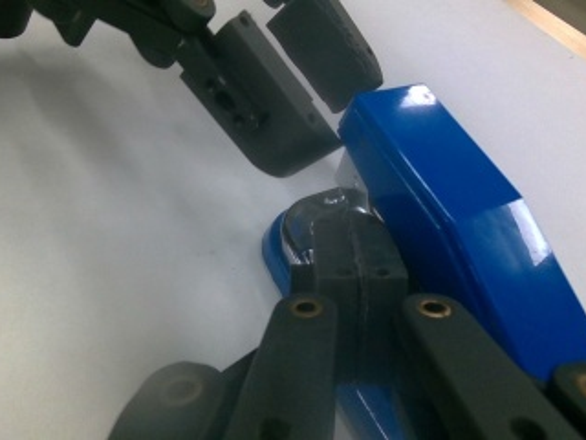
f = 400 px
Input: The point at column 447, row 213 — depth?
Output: 0.080 m
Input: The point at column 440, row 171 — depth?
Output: 0.085 m
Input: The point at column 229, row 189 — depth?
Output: 0.147 m
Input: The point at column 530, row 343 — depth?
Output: 0.073 m
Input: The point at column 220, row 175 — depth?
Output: 0.151 m
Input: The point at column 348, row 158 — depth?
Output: 0.097 m
